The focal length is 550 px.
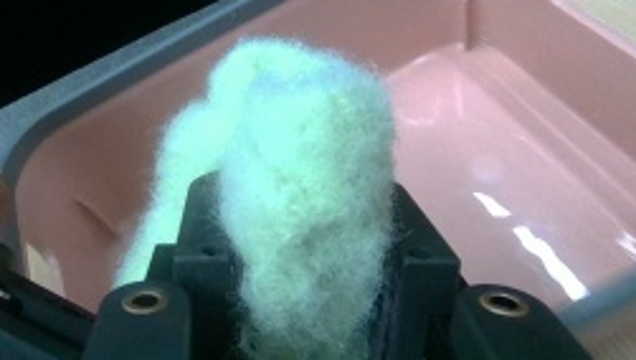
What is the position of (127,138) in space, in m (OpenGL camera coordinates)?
(-0.100, 0.022, -0.280)

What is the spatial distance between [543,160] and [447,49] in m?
0.089

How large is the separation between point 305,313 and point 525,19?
0.830 feet

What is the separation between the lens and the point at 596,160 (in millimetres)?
270

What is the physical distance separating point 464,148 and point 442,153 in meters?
0.011

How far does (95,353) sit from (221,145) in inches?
1.54

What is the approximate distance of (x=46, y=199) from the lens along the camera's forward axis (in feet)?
0.848

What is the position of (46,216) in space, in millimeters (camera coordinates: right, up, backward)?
(-133, -18, -254)

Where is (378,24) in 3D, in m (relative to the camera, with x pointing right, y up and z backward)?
(0.031, 0.083, -0.302)

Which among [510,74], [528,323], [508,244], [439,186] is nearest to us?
[528,323]

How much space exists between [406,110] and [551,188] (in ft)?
0.275

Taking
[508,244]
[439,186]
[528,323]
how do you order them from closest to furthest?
[528,323] < [508,244] < [439,186]

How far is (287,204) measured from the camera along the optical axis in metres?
0.074

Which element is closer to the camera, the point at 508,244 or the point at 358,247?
the point at 358,247

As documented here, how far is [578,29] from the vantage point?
258 mm

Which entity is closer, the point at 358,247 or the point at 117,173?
the point at 358,247

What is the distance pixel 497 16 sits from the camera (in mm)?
304

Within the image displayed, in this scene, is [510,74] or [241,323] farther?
[510,74]

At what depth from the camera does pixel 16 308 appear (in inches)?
3.59

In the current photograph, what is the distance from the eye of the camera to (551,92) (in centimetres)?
29.6

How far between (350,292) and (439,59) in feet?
0.879

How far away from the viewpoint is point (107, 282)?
287 millimetres

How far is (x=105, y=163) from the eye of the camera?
0.282m
